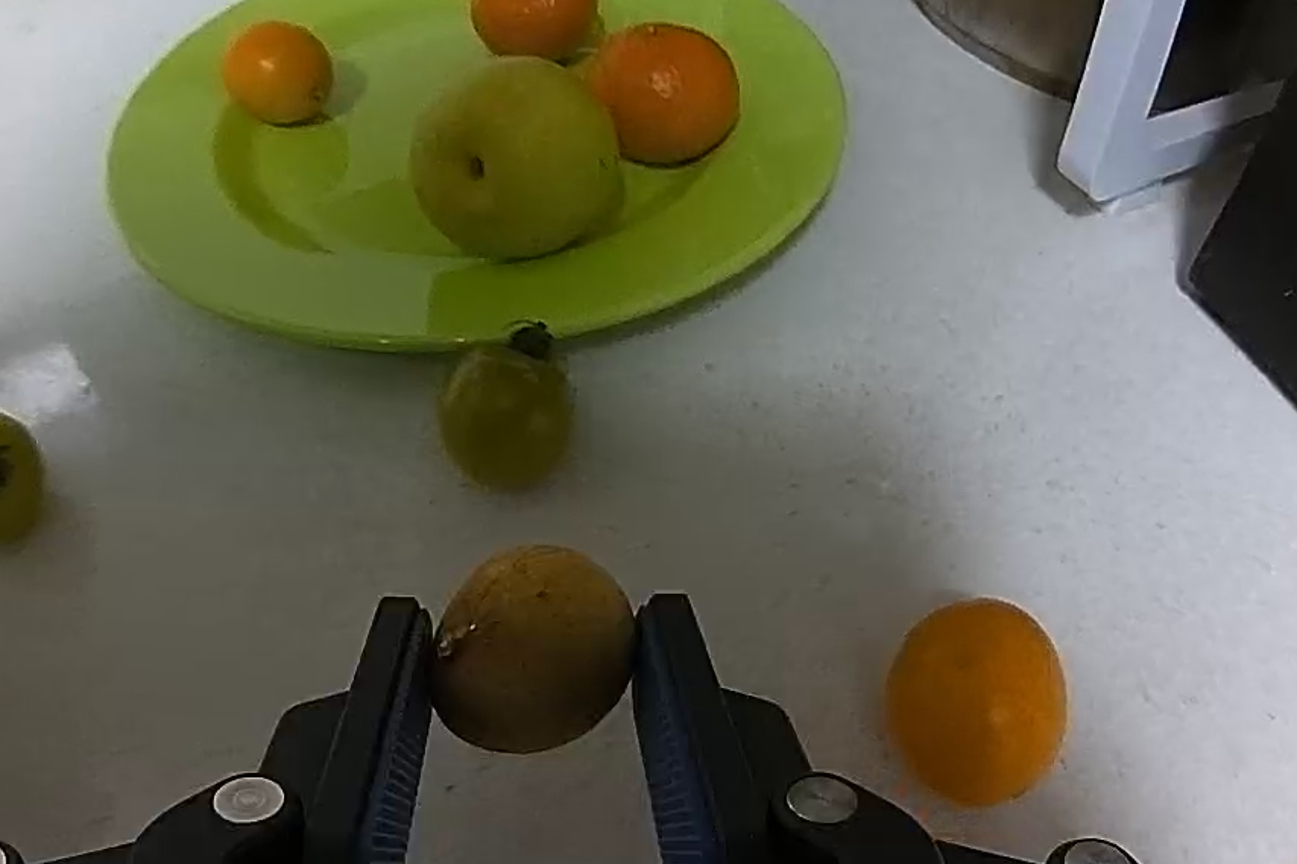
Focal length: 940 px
| width of the large green apple located at [514, 164] | 1.9 inches |
| the large green apple located at [514, 164]-the orange located at [977, 679] closer to camera | The orange |
